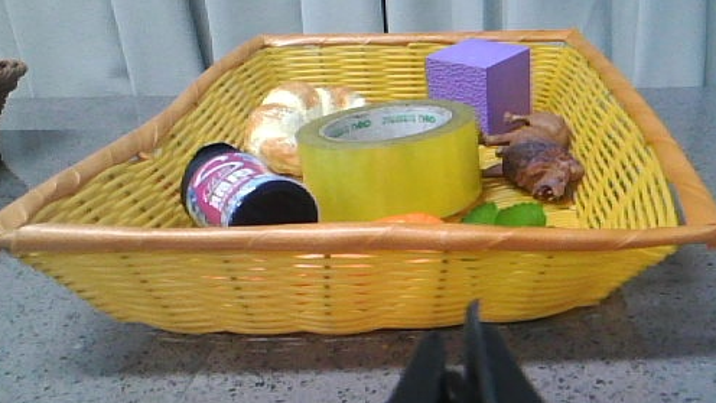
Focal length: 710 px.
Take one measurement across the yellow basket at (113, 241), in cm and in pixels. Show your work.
Physical size: about 29.0 cm
Opposite edges: (31, 190), (698, 176)
Size in the image = sqrt((698 - 31)^2 + (190 - 176)^2) = 667 px
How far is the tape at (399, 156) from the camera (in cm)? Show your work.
Physical size: about 10.2 cm
Opposite edges: (303, 165), (478, 155)
Size in the image = sqrt((478 - 303)^2 + (165 - 155)^2) = 175 px
Depth = focal length * physical size / size in the image = 710 * 10.2 / 175 = 41.4 cm
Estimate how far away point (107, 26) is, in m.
0.762
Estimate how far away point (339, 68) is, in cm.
61.0
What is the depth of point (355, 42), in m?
0.609
